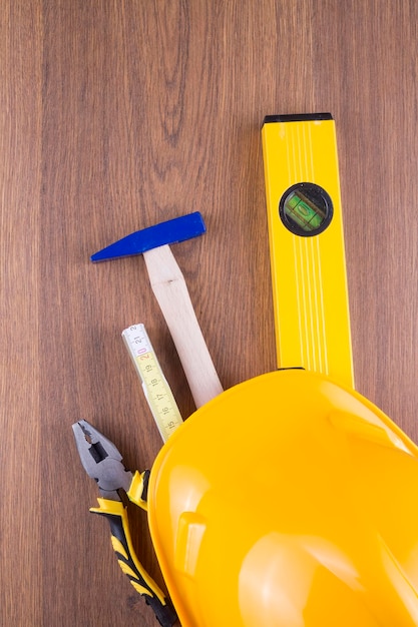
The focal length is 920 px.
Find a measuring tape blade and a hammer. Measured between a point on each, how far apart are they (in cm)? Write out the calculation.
Measuring tape blade: at (152, 381), depth ≈ 59.6 cm
Hammer: at (173, 295), depth ≈ 60.7 cm
Gap across the image ≈ 5.7 cm
Depth gap = 60.7 - 59.6 = 1.1 cm
Total distance = √(gap across the image² + depth gap²) = √(5.7² + 1.1²) = 5.8 cm
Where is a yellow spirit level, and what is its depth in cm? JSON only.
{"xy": [308, 245], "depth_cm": 60.8}
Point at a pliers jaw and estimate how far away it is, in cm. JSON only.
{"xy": [101, 461], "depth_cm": 59.4}
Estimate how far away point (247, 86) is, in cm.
62.7
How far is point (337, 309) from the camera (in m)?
0.60
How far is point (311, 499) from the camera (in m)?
0.50
